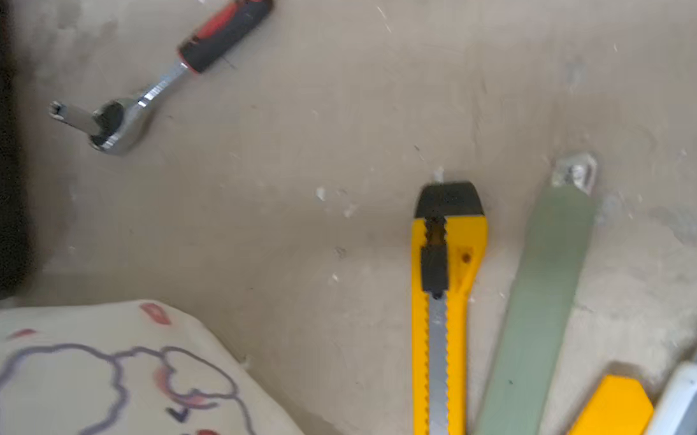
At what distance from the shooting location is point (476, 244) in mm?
203

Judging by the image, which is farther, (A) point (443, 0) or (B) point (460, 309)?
(A) point (443, 0)

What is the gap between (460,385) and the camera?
194 millimetres

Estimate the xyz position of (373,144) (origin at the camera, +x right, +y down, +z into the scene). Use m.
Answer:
(0.016, -0.038, 0.254)

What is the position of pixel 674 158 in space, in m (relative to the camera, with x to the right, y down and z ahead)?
(0.154, -0.027, 0.179)

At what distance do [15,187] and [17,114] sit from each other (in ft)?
0.21

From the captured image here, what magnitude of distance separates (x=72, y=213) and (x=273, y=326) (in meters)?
0.18

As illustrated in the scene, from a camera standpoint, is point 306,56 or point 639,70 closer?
point 639,70

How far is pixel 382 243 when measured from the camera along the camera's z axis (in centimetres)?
23.9

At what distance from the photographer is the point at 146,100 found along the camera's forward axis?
1.067 feet

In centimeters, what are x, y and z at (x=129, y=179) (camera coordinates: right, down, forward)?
(-14.1, -2.1, 33.1)

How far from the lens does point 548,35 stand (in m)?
0.22

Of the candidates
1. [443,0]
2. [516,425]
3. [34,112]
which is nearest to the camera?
[516,425]

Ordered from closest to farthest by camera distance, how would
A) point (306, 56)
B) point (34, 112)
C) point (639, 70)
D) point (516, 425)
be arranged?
point (516, 425) < point (639, 70) < point (306, 56) < point (34, 112)

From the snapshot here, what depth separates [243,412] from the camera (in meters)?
0.22

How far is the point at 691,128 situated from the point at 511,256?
102 mm

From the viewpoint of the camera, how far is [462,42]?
242mm

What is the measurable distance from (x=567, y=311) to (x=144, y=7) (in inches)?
13.65

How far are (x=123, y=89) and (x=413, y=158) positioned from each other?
0.735ft

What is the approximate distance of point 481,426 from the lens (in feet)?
0.59

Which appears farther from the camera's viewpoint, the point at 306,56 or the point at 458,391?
the point at 306,56

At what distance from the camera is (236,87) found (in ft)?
1.01

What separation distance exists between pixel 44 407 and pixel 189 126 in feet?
0.59
